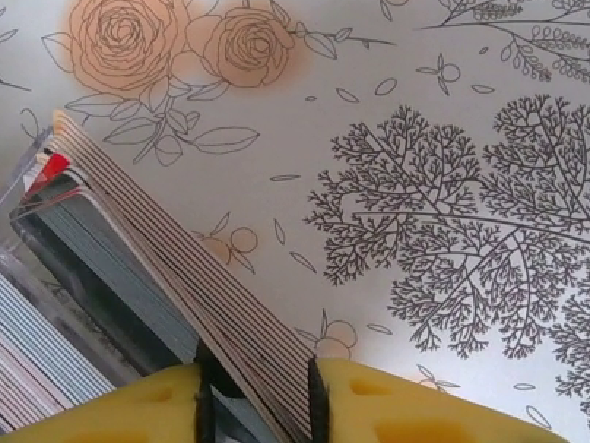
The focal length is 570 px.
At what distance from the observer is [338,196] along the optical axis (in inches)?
7.06

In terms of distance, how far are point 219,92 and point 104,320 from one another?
9.2 centimetres

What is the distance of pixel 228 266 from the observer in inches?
7.12

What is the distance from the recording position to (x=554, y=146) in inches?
6.98

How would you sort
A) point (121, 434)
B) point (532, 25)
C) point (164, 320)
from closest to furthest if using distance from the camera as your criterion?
1. point (121, 434)
2. point (164, 320)
3. point (532, 25)

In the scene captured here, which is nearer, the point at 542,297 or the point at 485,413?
the point at 485,413

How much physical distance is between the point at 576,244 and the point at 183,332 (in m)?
0.128

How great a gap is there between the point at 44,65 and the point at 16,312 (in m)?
0.100

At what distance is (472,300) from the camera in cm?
18.0

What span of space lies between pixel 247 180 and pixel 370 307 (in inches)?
2.15

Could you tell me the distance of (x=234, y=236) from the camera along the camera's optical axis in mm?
181

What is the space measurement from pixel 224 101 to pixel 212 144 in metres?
0.014

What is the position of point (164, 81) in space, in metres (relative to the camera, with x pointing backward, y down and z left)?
(-0.179, -0.045, 0.042)

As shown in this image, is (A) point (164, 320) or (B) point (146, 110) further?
(B) point (146, 110)

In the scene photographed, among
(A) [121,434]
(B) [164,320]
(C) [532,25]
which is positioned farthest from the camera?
(C) [532,25]

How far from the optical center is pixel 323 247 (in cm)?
18.0

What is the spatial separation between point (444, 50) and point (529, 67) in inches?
1.03

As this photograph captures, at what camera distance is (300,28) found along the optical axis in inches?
6.99

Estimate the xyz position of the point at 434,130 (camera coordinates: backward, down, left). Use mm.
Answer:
(-178, -28, -43)

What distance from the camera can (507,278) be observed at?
7.05 inches

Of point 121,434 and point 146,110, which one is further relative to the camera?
point 146,110

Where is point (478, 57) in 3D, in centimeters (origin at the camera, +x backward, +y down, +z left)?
(-17.7, -5.1, -5.7)

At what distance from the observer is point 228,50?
0.178 metres
